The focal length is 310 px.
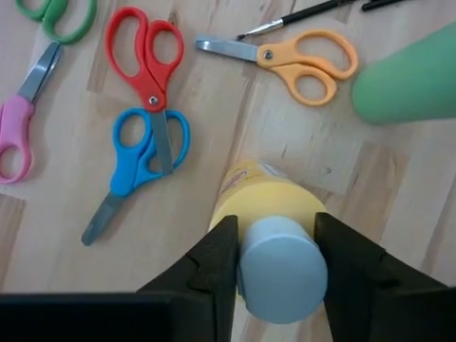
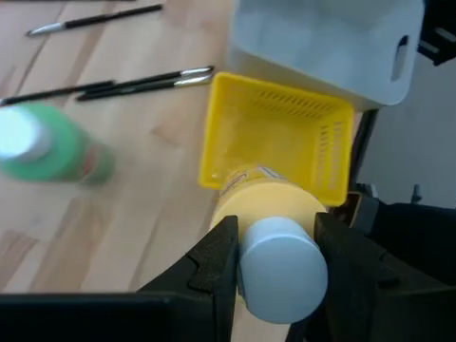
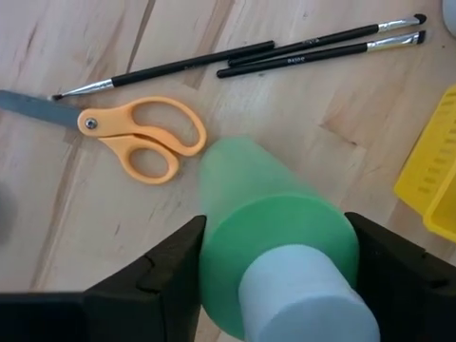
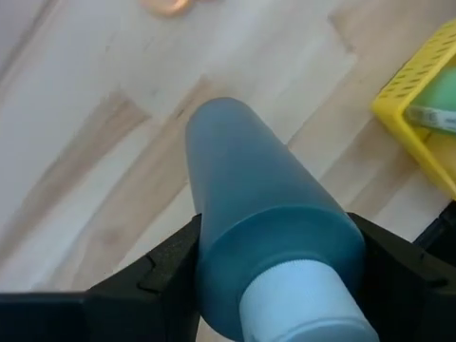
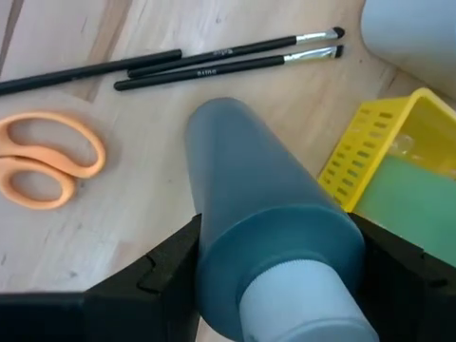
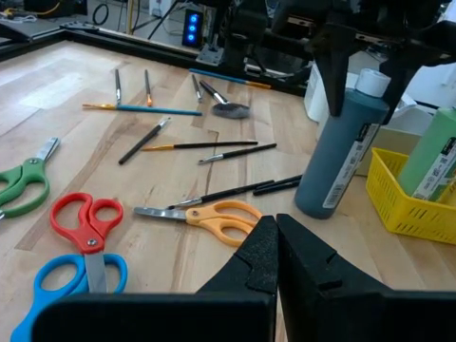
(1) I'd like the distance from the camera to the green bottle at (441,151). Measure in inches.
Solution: 11.7
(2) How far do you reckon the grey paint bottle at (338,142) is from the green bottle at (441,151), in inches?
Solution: 4.4
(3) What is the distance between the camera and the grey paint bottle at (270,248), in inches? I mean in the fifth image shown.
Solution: 2.9
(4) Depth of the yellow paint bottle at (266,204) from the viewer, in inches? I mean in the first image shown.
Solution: 4.5
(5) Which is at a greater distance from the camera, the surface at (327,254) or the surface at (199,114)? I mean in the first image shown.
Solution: surface at (199,114)
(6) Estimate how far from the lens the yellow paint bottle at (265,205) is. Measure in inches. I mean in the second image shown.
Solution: 4.4
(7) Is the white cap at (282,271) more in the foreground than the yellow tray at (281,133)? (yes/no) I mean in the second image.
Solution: yes
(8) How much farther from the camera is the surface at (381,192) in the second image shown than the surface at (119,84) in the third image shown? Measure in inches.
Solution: 42.2
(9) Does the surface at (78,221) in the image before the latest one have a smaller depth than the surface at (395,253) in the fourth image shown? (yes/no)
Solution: no
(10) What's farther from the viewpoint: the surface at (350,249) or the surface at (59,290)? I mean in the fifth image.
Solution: surface at (59,290)
